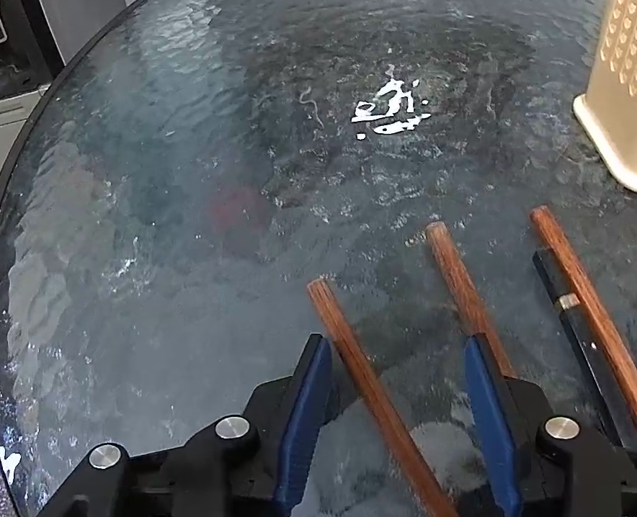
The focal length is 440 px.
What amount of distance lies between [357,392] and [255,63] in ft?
0.601

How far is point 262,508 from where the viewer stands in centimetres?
6.7

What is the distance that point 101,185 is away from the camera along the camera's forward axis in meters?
0.191

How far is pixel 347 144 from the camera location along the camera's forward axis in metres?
0.182

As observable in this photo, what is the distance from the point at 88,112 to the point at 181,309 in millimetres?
157

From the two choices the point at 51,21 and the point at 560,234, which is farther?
the point at 51,21

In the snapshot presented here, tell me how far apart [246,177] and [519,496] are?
6.02 inches

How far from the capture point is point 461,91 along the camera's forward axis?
193mm

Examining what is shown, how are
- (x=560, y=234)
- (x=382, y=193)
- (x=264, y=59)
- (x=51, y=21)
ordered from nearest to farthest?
(x=560, y=234) < (x=382, y=193) < (x=264, y=59) < (x=51, y=21)

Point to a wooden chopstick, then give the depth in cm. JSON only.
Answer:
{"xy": [372, 395], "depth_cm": 12.5}

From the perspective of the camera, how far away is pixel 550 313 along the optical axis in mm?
128

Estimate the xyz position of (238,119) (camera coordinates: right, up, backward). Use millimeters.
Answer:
(-39, 65, -201)

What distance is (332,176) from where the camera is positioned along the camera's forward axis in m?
0.172

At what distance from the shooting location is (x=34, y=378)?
142mm

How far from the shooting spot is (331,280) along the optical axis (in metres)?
0.148

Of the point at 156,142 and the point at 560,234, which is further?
the point at 156,142

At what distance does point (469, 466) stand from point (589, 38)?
259 mm

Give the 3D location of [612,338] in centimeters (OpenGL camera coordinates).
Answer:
(8.9, -2.7, -11.3)
